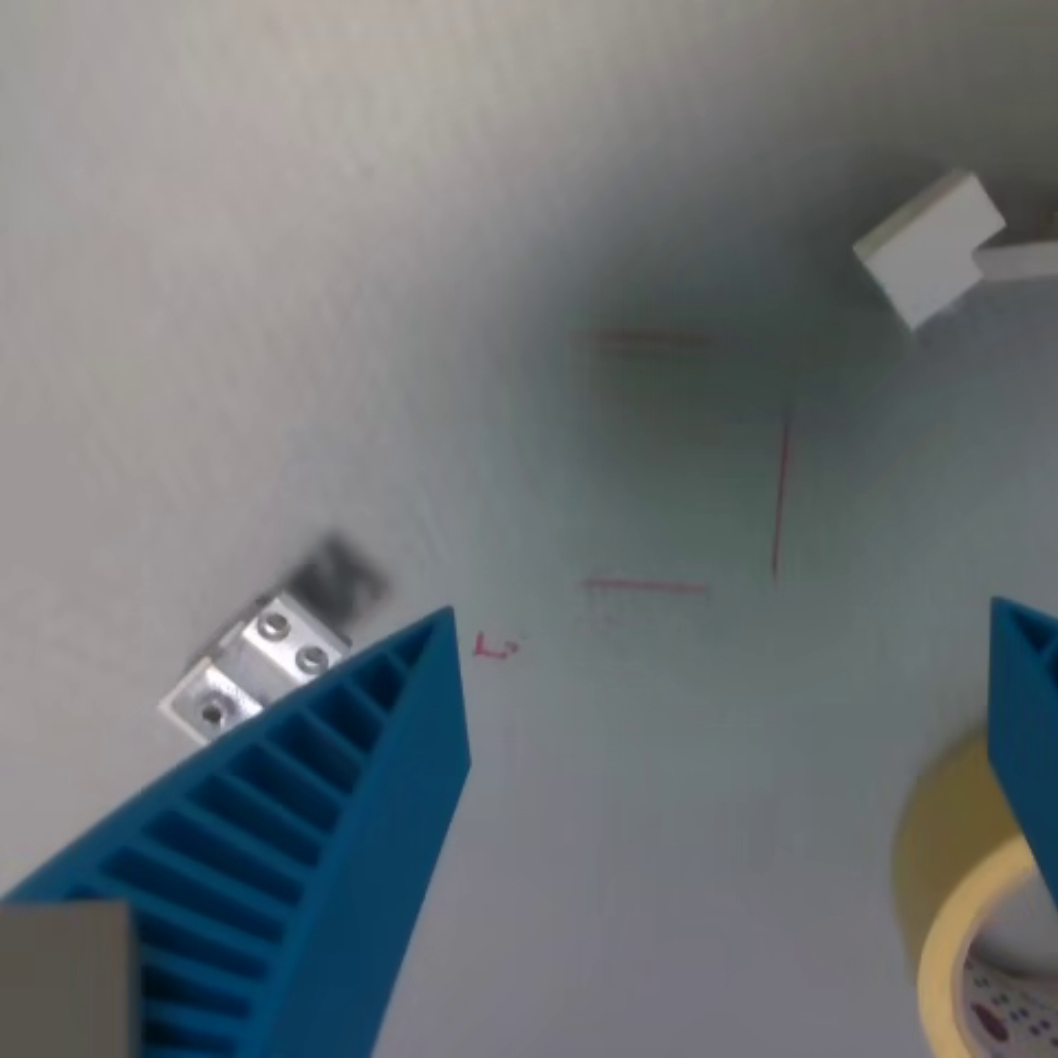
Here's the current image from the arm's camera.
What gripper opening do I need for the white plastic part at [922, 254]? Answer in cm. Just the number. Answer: 2.9
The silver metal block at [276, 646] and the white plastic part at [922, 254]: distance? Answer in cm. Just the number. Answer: 17.7
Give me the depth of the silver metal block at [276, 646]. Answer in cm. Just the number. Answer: 32.2
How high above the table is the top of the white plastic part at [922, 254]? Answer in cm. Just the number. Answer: 2.3
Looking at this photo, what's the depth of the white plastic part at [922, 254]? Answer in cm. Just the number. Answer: 29.8
